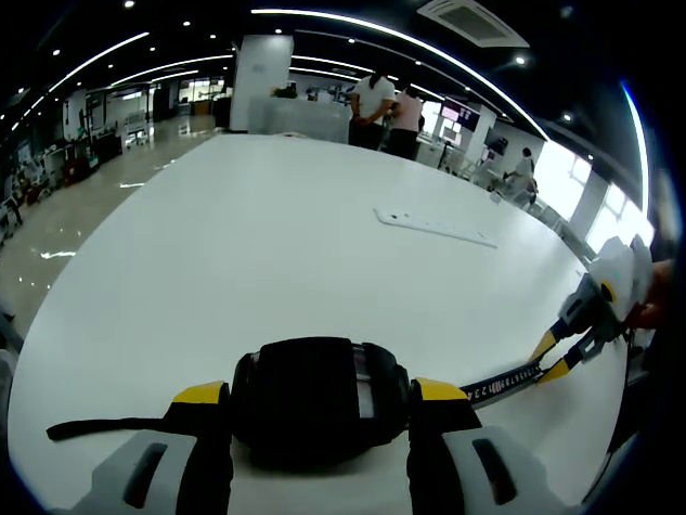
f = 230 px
How far away does the surface at <169, 383> sit from the point where this was shot in cm? Return JSON.

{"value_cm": 10.8}

Tell me the distance from the viewpoint to the surface at <496, 349>. Measure in cm. Return JSON.

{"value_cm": 20.5}

The surface at <398, 264> or the surface at <195, 316>, farther from camera? Return JSON.

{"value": "surface at <398, 264>"}

I'm trying to tell which is farther from the camera, the surface at <351, 317> or the surface at <247, 92>. Return JSON.

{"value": "surface at <247, 92>"}

From where this photo was taken, how far away is the surface at <450, 163> in cm? Return JSON.

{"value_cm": 326.8}

